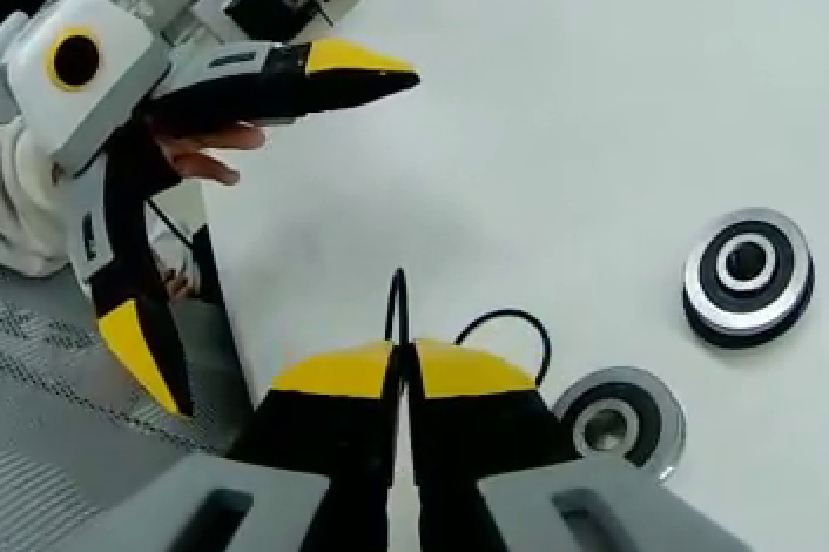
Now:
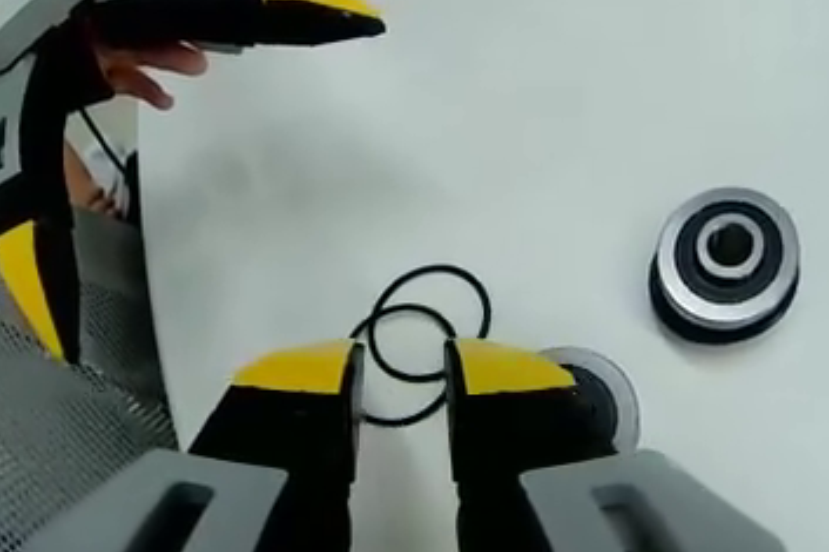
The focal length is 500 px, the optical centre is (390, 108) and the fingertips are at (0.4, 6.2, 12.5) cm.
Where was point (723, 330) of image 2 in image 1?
[747, 335]
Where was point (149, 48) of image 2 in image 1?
[208, 132]
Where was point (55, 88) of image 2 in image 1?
[128, 180]
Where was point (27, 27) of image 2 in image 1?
[94, 131]
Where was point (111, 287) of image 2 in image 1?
[205, 363]
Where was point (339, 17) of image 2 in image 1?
[377, 77]
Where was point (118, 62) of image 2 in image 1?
[181, 149]
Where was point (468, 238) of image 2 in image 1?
[523, 281]
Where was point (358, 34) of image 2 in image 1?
[396, 88]
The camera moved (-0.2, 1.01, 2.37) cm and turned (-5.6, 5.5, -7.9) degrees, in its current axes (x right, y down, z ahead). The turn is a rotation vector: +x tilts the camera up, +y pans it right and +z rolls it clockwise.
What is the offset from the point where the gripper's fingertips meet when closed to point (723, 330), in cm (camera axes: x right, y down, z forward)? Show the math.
In image 1: (747, 335)
Lens distortion: too large to triangulate
Depth ≈ 9.5 cm
Right of the camera ≈ 8.3 cm
Down from the camera ≈ 5.5 cm
From the fingertips = (right, down, depth) - fingertips = (8.3, 5.5, 9.5) - (0.4, 6.2, 12.5) = (7.9, -0.7, -3.0) cm
Between the fingers? no
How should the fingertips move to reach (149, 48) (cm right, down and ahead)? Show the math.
In image 1: (208, 132)
Lens distortion: too large to triangulate
Depth ≈ 22.2 cm
Right of the camera ≈ -11.8 cm
Down from the camera ≈ -3.0 cm
From the fingertips = (right, down, depth) - fingertips = (-11.8, -3.0, 22.2) - (0.4, 6.2, 12.5) = (-12.2, -9.2, 9.7) cm
Between the fingers? no
